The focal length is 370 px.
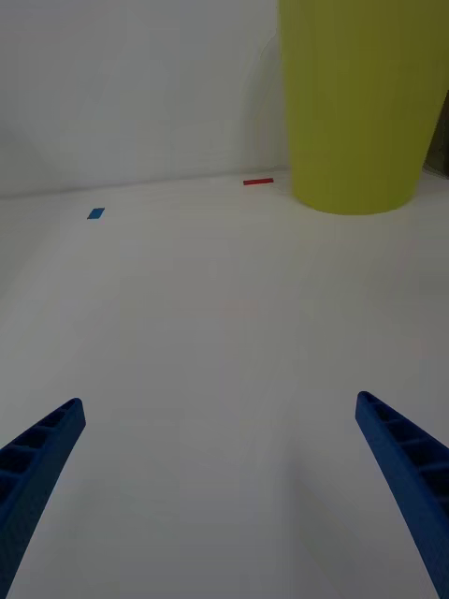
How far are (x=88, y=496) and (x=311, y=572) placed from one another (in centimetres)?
11.5

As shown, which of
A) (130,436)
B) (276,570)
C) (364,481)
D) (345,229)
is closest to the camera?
(276,570)

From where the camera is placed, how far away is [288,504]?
0.178 m

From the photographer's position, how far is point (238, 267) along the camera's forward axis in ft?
1.225

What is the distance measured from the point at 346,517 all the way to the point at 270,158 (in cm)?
52.6

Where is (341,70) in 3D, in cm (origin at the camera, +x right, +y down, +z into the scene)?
(11.4, -22.1, 34.9)

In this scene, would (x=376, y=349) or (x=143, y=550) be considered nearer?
(x=143, y=550)

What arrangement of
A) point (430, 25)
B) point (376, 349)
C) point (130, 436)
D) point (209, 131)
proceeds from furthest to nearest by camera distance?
point (209, 131) > point (430, 25) > point (376, 349) > point (130, 436)

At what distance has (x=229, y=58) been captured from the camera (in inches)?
19.50

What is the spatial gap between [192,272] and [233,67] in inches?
12.73

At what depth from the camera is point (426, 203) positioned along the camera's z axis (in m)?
0.449

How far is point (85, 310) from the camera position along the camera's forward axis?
1.106ft

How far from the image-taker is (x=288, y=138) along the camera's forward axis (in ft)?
1.511

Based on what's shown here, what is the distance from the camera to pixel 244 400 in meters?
0.234

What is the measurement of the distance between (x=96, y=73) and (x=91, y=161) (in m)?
0.127

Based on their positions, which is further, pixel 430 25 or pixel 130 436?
pixel 430 25

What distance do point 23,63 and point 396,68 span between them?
1.562ft

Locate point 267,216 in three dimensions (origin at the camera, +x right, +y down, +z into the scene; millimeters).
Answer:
(56, -107, 465)

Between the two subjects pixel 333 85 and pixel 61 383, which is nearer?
pixel 61 383

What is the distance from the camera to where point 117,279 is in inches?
14.86

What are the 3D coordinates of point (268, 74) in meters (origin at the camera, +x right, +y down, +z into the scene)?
(0.064, -0.315, 0.507)

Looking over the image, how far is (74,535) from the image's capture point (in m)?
0.176

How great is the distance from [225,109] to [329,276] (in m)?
0.336
